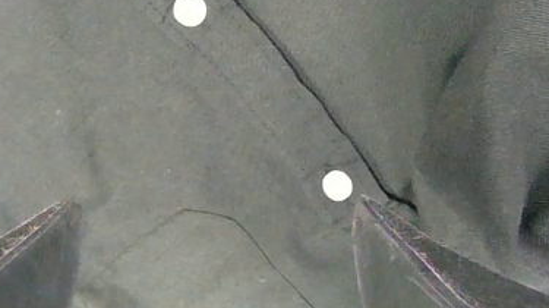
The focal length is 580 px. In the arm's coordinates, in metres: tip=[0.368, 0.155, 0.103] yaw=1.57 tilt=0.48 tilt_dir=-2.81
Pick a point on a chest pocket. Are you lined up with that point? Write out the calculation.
Chest pocket: pixel (232, 288)
Where the gripper would land: (258, 102)
Gap right in the picture ≈ -0.012 m
Gap up in the picture ≈ -0.091 m
Picture right, in the arm's axes = (cos(yaw), sin(yaw)) = (cos(1.57), sin(1.57)) = (0.001, 1.000)
Picture up, in the arm's axes = (-sin(yaw), cos(yaw)) = (-1.000, 0.001)
Move = gap right × picture right + gap up × picture up = -0.012 × (0.001, 1.000) + (-0.091) × (-1.000, 0.001) = (0.091, -0.012) m
Target = tip + move = (0.368, 0.155) + (0.091, -0.012) = (0.459, 0.143) m
Distance to move = √(0.091² + (-0.012)²) = 0.092 m
Lined up (within 0.02 m)? 0.092 ≥ 0.02, so no
